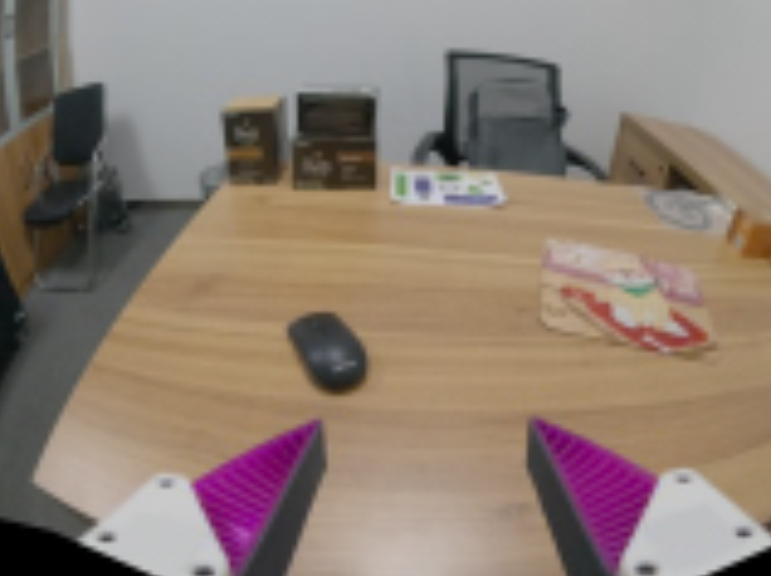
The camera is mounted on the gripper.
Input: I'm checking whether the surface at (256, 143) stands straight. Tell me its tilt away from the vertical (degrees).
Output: 1 deg
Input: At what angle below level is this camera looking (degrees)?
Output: 39 deg
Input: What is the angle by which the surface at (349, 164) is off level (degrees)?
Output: 90 deg
